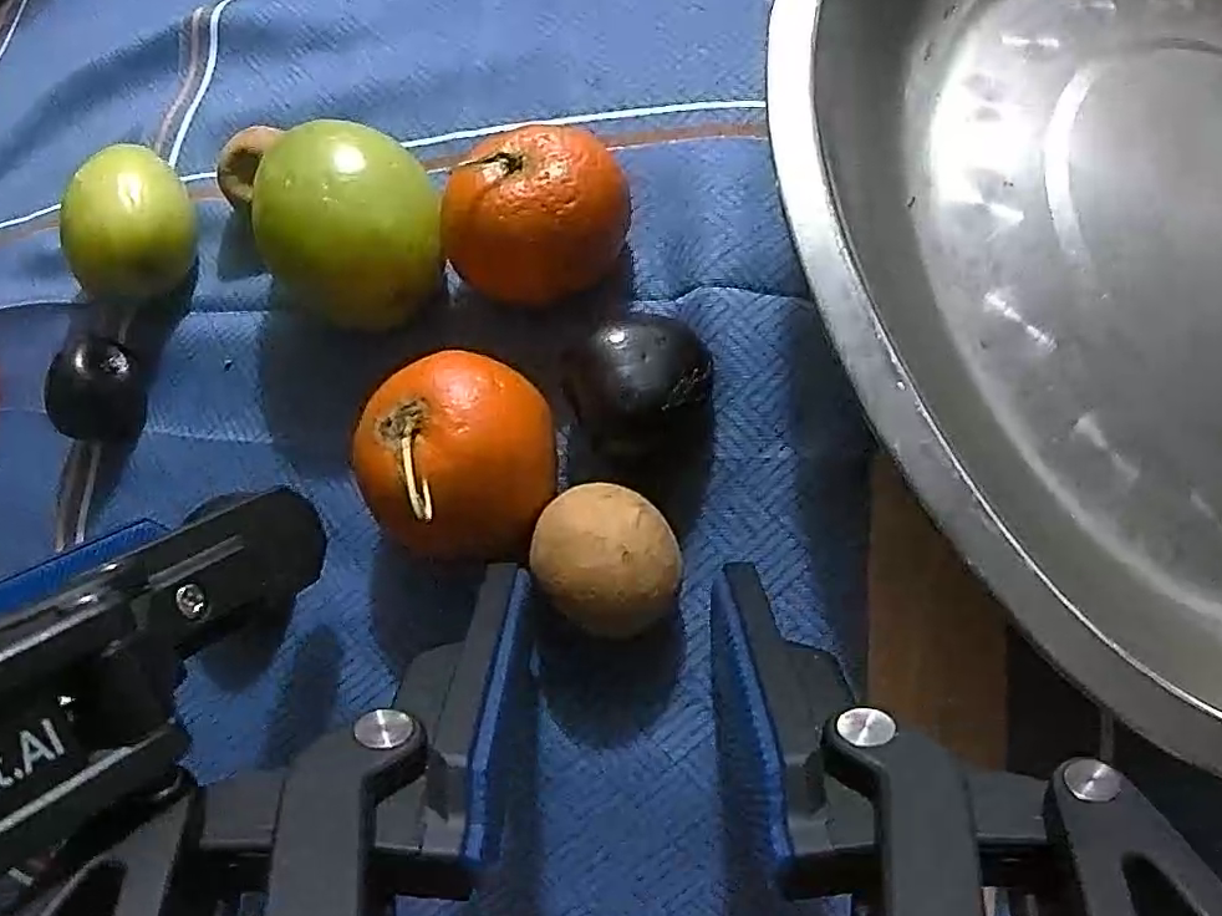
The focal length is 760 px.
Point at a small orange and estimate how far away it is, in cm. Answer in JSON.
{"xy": [536, 205], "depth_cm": 13.0}
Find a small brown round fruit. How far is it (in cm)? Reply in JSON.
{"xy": [605, 559], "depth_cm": 11.5}
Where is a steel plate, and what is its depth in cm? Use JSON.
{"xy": [1186, 257], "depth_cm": 12.7}
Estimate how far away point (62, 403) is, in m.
0.153
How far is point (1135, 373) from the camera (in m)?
0.123
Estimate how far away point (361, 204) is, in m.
0.135
